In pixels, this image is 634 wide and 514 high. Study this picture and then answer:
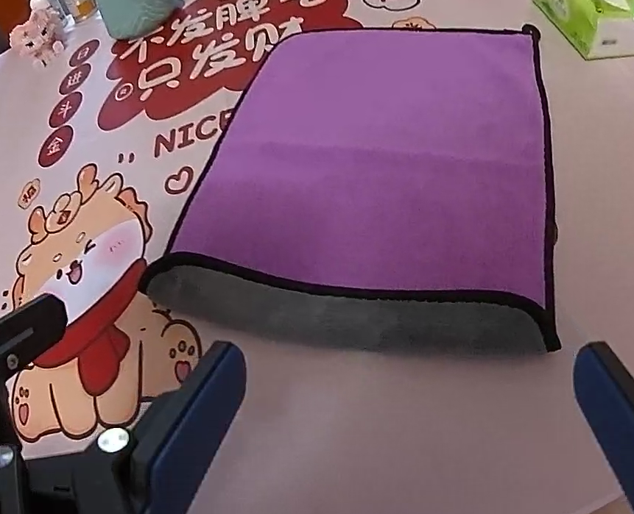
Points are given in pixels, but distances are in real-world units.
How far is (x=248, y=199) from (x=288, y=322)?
0.376 feet

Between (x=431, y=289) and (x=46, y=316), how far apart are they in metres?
0.234

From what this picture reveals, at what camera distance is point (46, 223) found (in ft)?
1.364

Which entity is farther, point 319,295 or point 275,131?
point 275,131

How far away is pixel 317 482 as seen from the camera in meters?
0.258

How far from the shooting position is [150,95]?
18.71 inches

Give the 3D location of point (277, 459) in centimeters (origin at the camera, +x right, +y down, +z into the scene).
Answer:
(-3.0, 13.0, 27.0)

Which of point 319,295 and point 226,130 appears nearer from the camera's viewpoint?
point 319,295

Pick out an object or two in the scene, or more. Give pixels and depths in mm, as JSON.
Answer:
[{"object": "towel", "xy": [379, 171], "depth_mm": 351}, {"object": "tissue pack", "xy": [596, 9], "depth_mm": 332}]

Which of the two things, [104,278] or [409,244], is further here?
[104,278]

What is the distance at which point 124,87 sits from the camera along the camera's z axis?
49.8 cm

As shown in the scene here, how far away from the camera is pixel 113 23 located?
1.729 ft

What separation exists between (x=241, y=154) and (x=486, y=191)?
8.37 inches

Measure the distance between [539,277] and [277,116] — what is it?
26.9 cm

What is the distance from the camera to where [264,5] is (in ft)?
1.726

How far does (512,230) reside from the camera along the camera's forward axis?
304 mm

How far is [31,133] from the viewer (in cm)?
50.7

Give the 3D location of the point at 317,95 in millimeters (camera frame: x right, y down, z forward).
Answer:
(-3, -151, 408)
